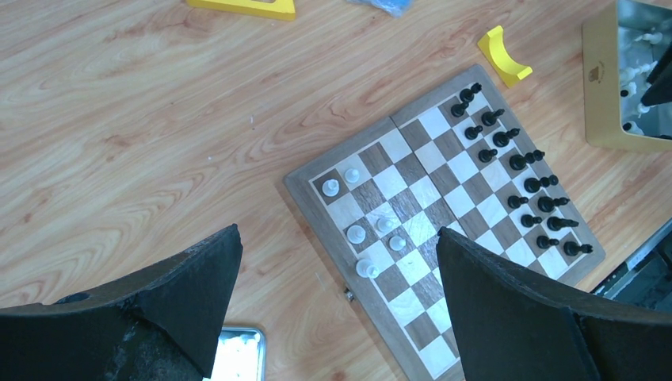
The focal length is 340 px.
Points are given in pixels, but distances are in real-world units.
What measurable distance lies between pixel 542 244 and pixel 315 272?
267 millimetres

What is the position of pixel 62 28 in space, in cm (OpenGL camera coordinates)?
(-31.2, 18.3, -37.7)

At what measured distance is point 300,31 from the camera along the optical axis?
423 mm

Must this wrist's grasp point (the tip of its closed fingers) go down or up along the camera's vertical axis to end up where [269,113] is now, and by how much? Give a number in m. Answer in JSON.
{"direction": "up", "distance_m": 0.112}

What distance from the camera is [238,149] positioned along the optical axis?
0.39 metres

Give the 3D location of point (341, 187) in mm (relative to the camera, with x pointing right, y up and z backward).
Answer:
(-1, 6, -376)

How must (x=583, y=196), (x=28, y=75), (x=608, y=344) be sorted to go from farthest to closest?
(x=583, y=196), (x=28, y=75), (x=608, y=344)

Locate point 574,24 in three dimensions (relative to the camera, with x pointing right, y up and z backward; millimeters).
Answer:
(337, 246, -493)

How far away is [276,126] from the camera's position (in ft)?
1.31

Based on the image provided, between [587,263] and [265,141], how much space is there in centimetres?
41.3

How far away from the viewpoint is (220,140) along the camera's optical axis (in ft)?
1.27

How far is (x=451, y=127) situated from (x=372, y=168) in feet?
0.36

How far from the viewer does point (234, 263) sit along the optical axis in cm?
14.2

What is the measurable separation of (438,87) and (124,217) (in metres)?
0.38

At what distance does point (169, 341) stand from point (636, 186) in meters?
0.59

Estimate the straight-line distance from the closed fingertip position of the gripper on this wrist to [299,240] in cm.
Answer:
24.3

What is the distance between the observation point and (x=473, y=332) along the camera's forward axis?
109 millimetres

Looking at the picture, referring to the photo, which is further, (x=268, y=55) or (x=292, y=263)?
(x=268, y=55)

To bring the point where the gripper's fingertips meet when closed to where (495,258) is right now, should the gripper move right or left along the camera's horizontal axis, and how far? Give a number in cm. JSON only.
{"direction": "right", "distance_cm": 5.0}

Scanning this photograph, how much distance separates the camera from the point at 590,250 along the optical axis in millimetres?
390

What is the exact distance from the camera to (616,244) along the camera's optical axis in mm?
450

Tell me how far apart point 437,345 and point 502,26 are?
1.398ft

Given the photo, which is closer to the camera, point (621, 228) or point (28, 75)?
point (28, 75)

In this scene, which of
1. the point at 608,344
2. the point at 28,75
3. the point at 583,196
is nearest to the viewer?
the point at 608,344

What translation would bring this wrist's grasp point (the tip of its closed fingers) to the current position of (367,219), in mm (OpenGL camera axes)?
(29, -11, -226)

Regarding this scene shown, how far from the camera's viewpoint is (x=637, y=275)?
44.8 centimetres

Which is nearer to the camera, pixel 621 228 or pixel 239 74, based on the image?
pixel 239 74
